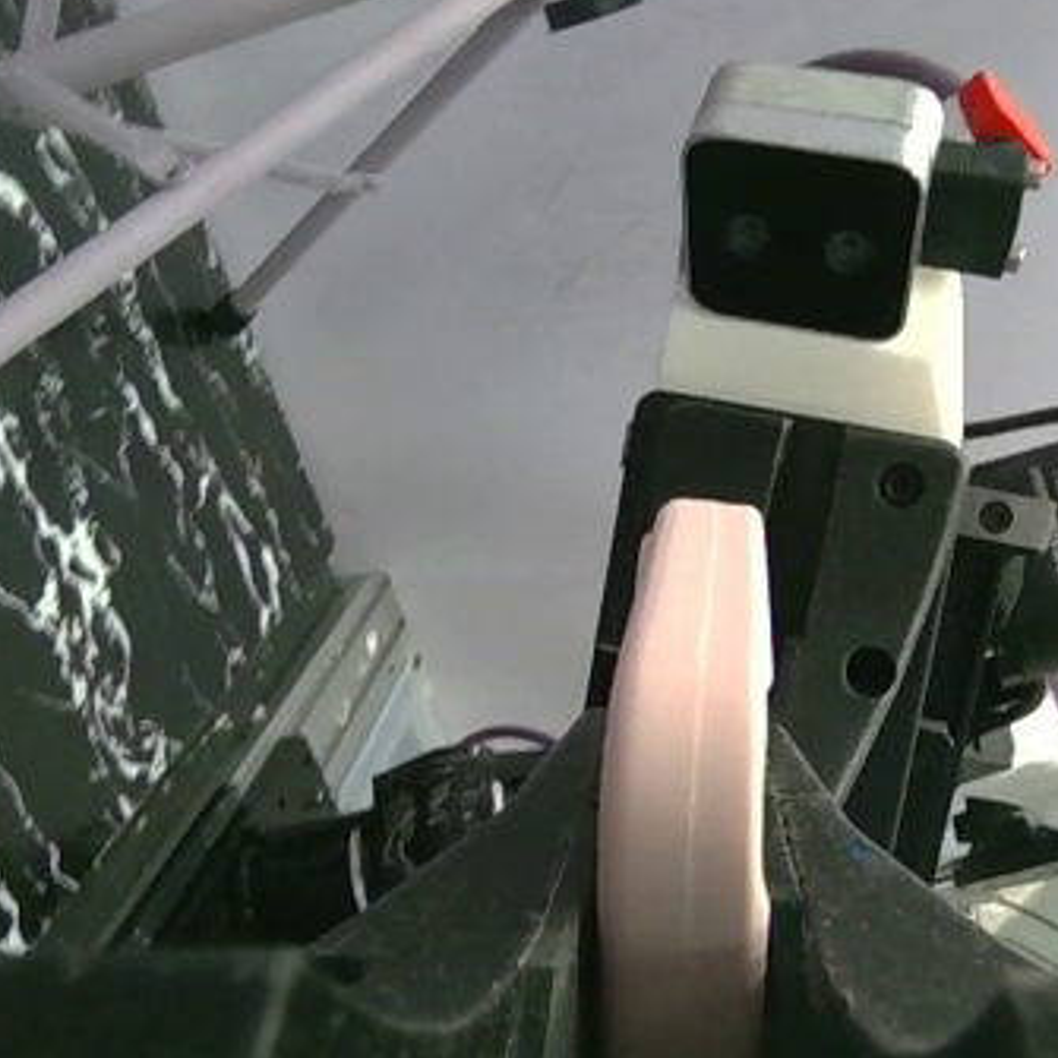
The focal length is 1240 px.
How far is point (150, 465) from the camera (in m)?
0.557
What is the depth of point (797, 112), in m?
0.205
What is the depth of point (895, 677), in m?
0.198
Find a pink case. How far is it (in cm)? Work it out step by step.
Location: (690, 709)
Endpoints: (600, 919), (767, 921)
Size in the image = sqrt((767 - 600)**2 + (921 - 919)**2) = 167 px
Real size ~ 1.2 cm
Distance = focal length * real size / size in the image = 1240 * 1.2 / 167 = 8.9 cm
